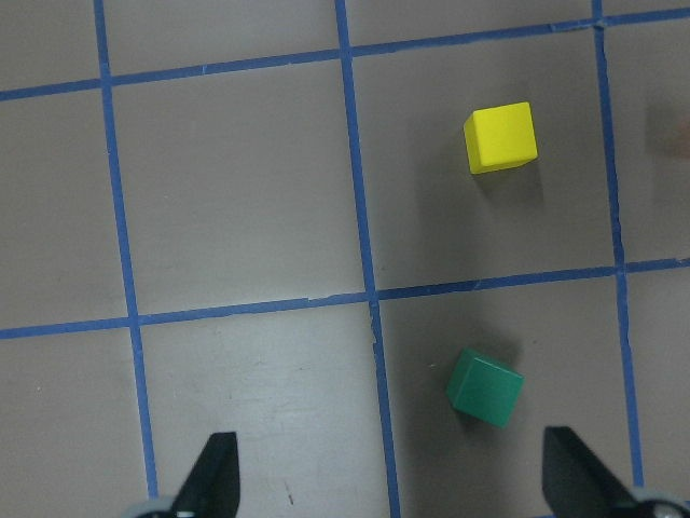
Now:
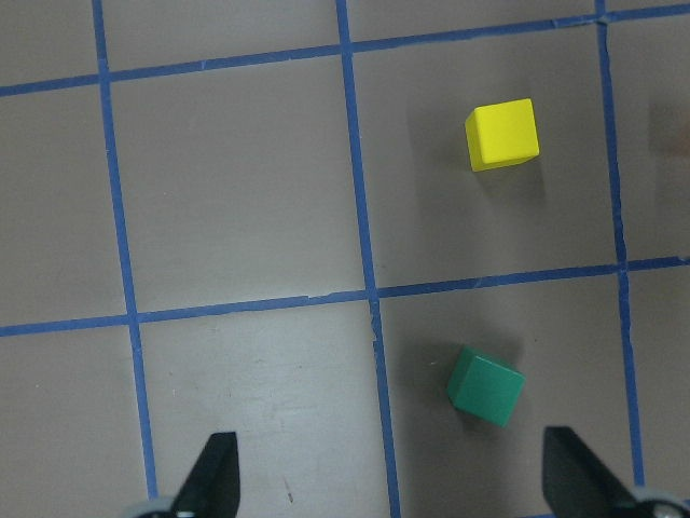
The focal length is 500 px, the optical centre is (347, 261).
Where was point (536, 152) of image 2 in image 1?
[534, 155]
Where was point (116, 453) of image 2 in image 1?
[117, 455]
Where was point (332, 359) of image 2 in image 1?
[332, 361]
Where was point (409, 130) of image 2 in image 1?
[408, 133]
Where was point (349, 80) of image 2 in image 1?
[349, 84]
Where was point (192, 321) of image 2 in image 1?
[193, 323]
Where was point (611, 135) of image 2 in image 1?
[609, 138]
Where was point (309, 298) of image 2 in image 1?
[310, 300]
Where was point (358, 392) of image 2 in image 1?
[358, 394]
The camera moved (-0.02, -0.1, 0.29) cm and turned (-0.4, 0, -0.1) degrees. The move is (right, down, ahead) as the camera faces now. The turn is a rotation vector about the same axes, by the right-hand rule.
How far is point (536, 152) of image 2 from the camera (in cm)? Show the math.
Match in image 1: (534, 155)
Lens distortion: small
Without the rotation = (534, 155) rotated by (0.4, 0, 0.1) degrees = (534, 152)
Disparity in x = 534 − 536 = -2 px, too small to triangulate
Depth ≈ 42.8 cm
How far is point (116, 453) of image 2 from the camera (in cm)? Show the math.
Match in image 1: (117, 455)
Lens distortion: small
Without the rotation = (117, 455) rotated by (0.4, 0, 0.1) degrees = (117, 451)
Disparity in y = 451 − 453 = -2 px, too small to triangulate
Depth ≈ 49.8 cm
